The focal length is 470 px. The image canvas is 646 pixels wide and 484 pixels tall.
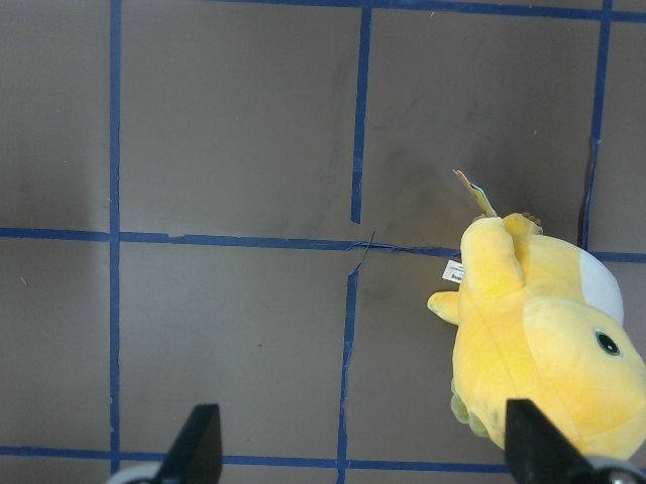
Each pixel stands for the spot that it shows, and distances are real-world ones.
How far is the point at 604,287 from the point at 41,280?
51.2 centimetres

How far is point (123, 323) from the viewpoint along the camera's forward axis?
0.483 m

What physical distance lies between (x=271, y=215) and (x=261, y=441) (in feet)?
0.788

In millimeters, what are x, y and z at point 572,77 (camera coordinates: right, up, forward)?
(244, 164, 459)

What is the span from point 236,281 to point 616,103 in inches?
16.50

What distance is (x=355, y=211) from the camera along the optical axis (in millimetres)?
472

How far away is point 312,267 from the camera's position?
0.478 m

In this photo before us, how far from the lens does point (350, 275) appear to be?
47.9 cm

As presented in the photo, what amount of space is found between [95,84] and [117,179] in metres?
0.095

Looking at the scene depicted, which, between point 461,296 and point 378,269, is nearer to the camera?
point 461,296

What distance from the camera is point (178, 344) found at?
0.486m

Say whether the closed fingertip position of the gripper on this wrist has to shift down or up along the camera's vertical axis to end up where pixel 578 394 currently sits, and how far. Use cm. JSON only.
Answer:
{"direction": "down", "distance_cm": 3.3}

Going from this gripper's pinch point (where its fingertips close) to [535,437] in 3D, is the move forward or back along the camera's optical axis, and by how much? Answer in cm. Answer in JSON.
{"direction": "back", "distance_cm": 3.6}

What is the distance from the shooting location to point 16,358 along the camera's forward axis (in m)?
0.486

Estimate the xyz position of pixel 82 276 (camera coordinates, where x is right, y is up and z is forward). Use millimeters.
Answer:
(-247, -34, 478)

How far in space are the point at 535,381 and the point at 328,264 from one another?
23.5 cm

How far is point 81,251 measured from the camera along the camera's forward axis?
0.475 meters

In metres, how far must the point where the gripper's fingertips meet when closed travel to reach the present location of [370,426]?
0.363

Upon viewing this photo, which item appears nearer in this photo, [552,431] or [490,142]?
[552,431]

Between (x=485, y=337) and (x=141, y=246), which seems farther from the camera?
(x=141, y=246)

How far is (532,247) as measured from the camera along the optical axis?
0.360m

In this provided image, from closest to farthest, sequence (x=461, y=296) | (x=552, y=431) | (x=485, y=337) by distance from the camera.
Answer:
(x=552, y=431)
(x=485, y=337)
(x=461, y=296)

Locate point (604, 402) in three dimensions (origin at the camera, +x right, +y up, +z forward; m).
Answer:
(0.164, -0.094, 0.274)

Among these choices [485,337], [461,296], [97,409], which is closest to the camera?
[485,337]

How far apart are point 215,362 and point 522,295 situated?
311mm

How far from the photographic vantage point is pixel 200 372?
489mm

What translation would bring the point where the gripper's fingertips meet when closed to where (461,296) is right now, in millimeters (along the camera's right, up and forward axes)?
(97, 15, 213)
